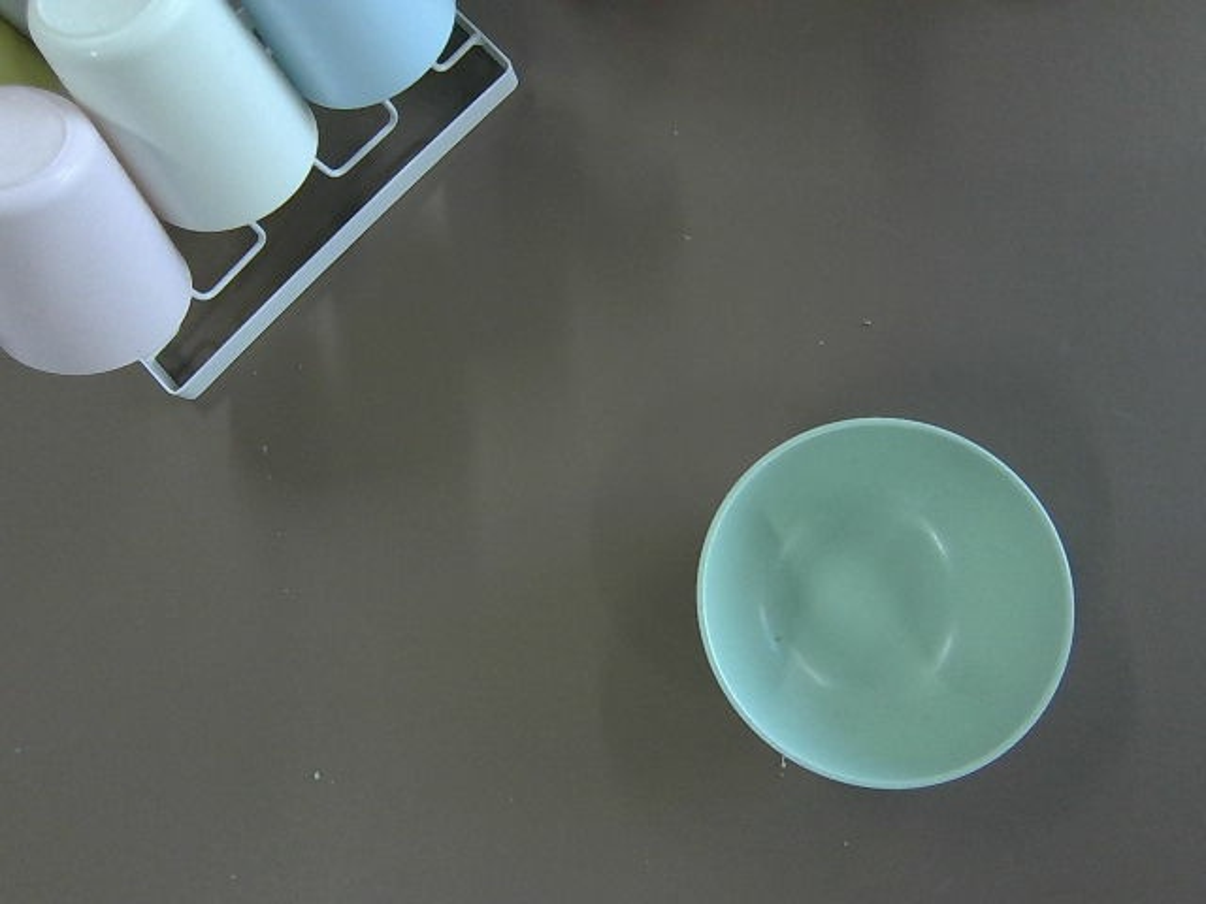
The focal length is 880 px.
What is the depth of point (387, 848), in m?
0.387
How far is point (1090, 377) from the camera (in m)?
0.376
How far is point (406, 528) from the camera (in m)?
0.405
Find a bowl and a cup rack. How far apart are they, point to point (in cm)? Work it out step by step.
Bowl: pixel (886, 575), depth ≈ 37.2 cm
Cup rack: pixel (257, 268), depth ≈ 42.9 cm
Gap in the image plane ≈ 32.3 cm
Depth gap = 42.9 − 37.2 = 5.7 cm
Distance = √(gap in the image plane² + depth gap²) = √(32.3² + 5.7²) = 32.8 cm
